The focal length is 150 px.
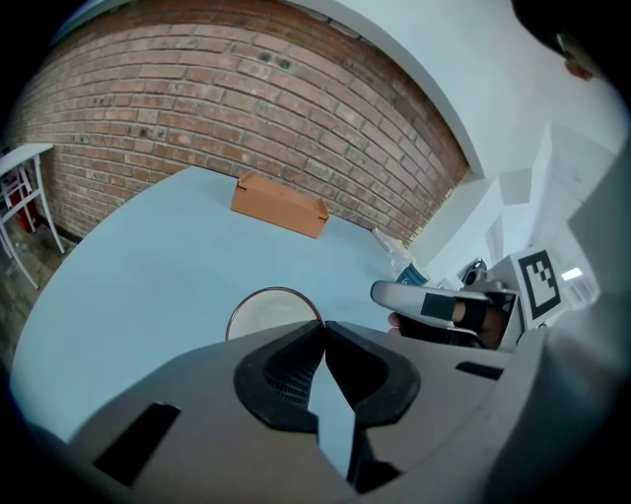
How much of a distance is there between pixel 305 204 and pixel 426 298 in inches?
14.07

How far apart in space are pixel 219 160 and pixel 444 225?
3.808 ft

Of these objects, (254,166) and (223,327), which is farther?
(254,166)

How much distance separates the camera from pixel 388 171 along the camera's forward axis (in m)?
0.58

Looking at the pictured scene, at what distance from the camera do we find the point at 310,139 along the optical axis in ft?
1.49

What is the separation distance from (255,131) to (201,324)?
0.56 m

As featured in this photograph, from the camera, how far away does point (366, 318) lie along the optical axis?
0.920 ft

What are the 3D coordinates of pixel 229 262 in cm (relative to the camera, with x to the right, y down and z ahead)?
(-14.8, 2.1, 22.8)

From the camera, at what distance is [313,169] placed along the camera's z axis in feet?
1.73

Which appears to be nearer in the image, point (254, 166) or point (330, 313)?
point (330, 313)

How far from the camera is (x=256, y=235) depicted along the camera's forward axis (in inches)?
12.24

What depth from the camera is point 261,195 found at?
31.9 centimetres

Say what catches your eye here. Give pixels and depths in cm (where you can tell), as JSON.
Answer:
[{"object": "orange box", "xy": [280, 206], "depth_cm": 34.4}, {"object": "cup", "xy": [265, 313]}]

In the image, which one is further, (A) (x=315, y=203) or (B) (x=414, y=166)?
(B) (x=414, y=166)

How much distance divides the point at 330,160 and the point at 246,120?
12.98 inches

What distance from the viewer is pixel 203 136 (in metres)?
0.36

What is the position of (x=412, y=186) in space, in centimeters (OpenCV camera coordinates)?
(47.6, -31.9, 64.2)

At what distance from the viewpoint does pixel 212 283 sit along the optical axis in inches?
7.34
